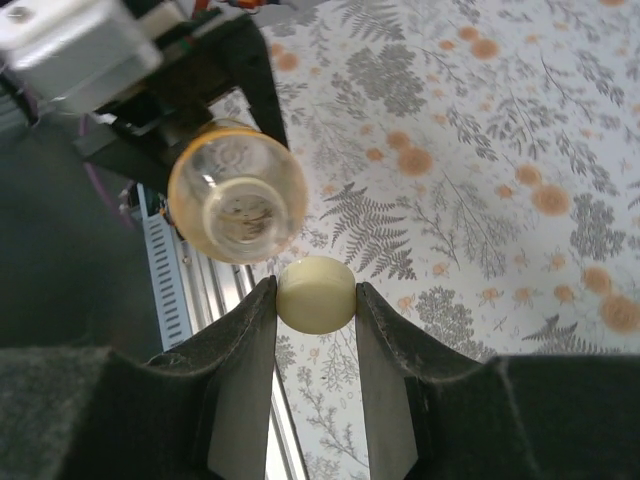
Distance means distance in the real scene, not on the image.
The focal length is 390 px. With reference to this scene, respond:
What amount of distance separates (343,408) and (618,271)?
341 millimetres

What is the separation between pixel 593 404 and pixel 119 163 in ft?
0.71

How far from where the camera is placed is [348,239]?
505 mm

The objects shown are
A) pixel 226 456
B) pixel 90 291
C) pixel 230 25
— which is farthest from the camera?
pixel 90 291

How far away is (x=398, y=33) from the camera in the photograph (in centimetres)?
62.6

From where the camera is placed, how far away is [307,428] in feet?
1.40

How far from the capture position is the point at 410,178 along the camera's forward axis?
1.715 feet

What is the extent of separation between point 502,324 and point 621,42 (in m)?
0.45

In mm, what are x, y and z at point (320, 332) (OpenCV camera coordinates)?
(-1, 34, 144)

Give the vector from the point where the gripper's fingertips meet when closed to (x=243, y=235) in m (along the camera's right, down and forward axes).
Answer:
(-0.031, -0.020, 0.014)

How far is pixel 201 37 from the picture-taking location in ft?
0.60

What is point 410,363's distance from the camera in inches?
2.88

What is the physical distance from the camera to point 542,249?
18.00 inches

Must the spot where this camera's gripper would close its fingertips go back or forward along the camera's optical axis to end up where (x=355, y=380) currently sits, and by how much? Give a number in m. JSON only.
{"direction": "forward", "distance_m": 0.289}

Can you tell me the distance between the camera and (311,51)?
64.4cm

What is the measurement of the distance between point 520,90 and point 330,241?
342 millimetres

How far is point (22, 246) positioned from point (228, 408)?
685 millimetres

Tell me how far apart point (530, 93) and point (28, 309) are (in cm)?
76.5

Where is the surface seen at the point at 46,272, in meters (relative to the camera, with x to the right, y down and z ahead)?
(-0.402, 0.050, 0.568)

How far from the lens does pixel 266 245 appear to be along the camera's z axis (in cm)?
17.4

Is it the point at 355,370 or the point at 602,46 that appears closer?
the point at 355,370

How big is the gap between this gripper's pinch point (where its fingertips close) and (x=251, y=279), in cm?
37.1

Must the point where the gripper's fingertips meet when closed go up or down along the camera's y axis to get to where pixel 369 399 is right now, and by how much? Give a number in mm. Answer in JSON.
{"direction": "down", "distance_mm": 25}

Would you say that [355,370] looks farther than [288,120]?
No

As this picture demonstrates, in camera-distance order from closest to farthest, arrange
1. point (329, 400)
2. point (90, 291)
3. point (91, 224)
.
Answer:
point (329, 400)
point (90, 291)
point (91, 224)

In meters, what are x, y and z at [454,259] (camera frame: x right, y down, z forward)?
(0.159, 0.025, 0.471)

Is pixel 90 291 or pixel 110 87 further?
pixel 90 291
